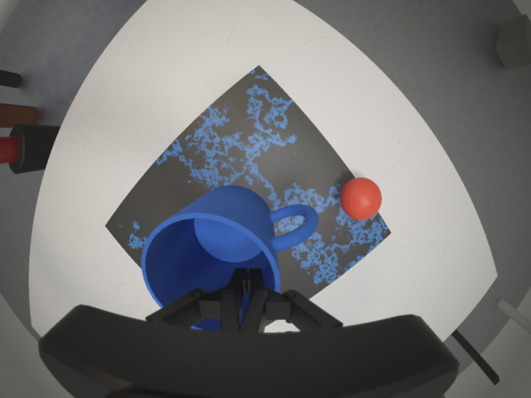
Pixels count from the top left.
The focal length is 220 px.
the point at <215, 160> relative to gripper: 0.04 m to the left, then 0.07 m up, then 0.10 m forward
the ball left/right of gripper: right
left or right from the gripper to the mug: left
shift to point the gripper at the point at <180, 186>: 0.08 m to the left, then 0.04 m up
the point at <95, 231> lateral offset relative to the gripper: 0.22 m to the left
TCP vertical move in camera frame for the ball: up
